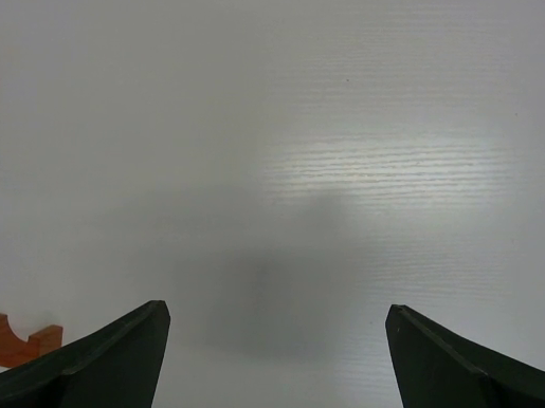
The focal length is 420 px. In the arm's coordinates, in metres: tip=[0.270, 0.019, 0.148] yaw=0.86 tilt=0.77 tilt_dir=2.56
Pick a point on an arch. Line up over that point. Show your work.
Arch: at (10, 337)
Going straight down, the gripper lands at: (303, 261)
Gap right in the image ≈ -0.239 m
Gap up in the image ≈ -0.063 m
Image right, in the arm's axes = (cos(yaw), sin(yaw)) = (cos(0.86), sin(0.86)) = (0.652, 0.758)
Image up, in the arm's axes = (-sin(yaw), cos(yaw)) = (-0.758, 0.652)
Move = gap right × image right + gap up × image up = -0.239 × (0.652, 0.758) + (-0.063) × (-0.758, 0.652) = (-0.108, -0.222) m
Target = tip + move = (0.270, 0.019) + (-0.108, -0.222) = (0.162, -0.203) m
Length of the move = √((-0.108)² + (-0.222)²) = 0.247 m
Lined up already (within 0.02 m)? 0.247 ≥ 0.02, so no
